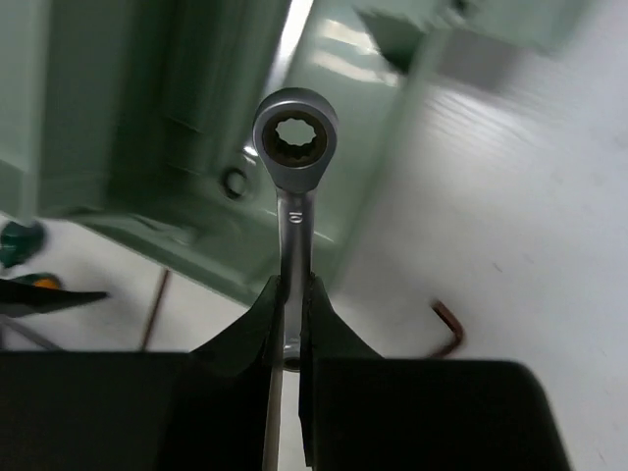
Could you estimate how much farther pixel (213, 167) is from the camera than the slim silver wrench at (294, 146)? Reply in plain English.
About 20.8 centimetres.
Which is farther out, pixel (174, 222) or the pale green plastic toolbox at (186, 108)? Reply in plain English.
That would be the pale green plastic toolbox at (186, 108).
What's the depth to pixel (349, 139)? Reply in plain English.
Approximately 28.3 centimetres.
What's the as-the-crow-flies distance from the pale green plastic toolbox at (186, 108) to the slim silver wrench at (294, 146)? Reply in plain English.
Just about 23.2 centimetres.
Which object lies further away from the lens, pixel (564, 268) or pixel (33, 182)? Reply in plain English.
Pixel (564, 268) lies farther out.
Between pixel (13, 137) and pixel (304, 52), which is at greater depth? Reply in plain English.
pixel (304, 52)
